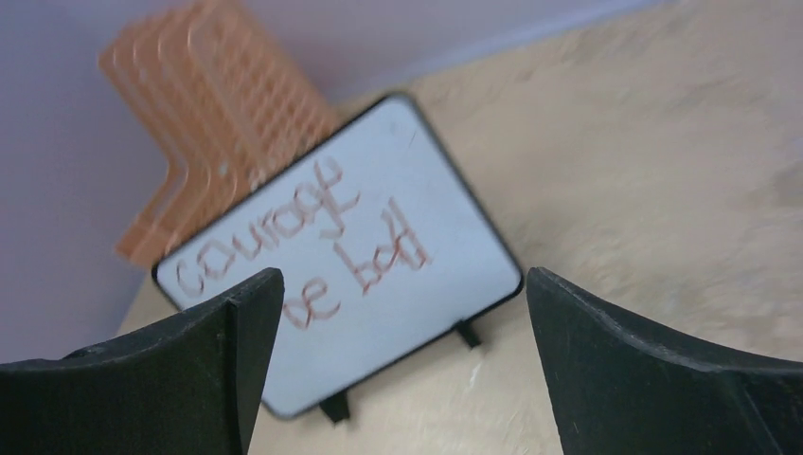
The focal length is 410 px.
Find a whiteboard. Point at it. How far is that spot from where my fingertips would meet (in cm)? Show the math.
Where the fingertips would meet: at (404, 276), depth: about 15.0 cm
Whiteboard: at (366, 222), depth: about 35.9 cm
Ahead = object depth - fingertip depth = 35.9 - 15.0 = 20.9 cm
Right of the fingertips: about -3.5 cm
Down from the fingertips: about -2.6 cm
Total distance = sqrt(ahead^2 + right^2 + down^2) = sqrt(20.9^2 + (-3.5)^2 + (-2.6)^2) = 21.3 cm
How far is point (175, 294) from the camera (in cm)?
38.8
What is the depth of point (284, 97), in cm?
53.4
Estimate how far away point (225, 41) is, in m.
0.460
